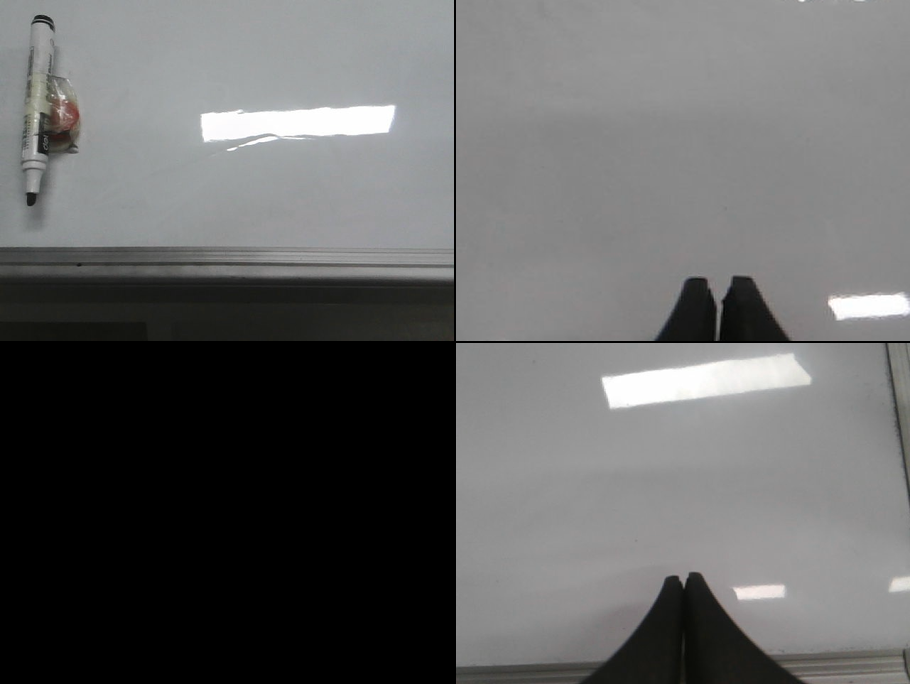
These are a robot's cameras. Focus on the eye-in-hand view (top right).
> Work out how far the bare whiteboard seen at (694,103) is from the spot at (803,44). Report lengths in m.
About 0.034 m.
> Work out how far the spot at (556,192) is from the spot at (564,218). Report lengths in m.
About 0.008 m.
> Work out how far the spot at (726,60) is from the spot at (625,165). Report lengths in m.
About 0.040 m.
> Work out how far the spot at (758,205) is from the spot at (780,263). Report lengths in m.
About 0.016 m.
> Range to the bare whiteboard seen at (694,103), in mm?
162 mm.
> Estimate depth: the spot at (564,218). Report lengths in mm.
166 mm, roughly.
